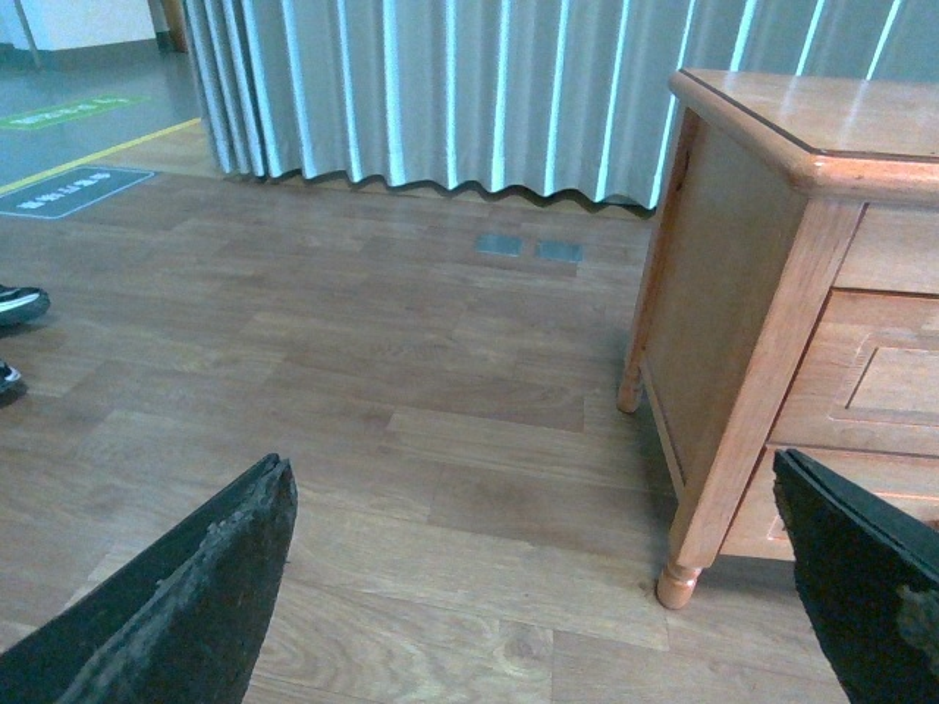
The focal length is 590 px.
What's the forward offset of the drawer @ (895, 248) from the fingertips along the tool axis?
A: 0.213 meters
B: 0.310 meters
C: 0.655 meters
D: 0.451 meters
=> B: 0.310 meters
Exercise: find the lateral displacement from the fingertips to the drawer @ (895, 248).
A: left by 0.288 meters
B: right by 0.288 meters
=> B: right by 0.288 meters
